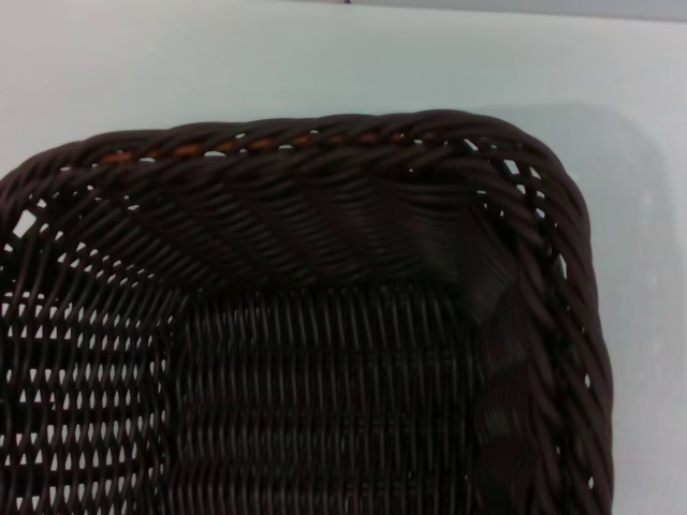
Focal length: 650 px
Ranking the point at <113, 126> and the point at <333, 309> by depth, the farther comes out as the point at <113, 126>.
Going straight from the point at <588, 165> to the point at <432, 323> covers 9.6 centimeters.
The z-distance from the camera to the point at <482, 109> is 29.6 centimeters.
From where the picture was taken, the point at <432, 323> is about 26.9 centimeters away.
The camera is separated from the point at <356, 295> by 28.1 centimeters.
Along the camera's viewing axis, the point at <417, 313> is 27.2 centimeters out.
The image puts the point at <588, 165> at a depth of 28.0 centimeters.
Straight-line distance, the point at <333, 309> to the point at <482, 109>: 11.3 centimeters.
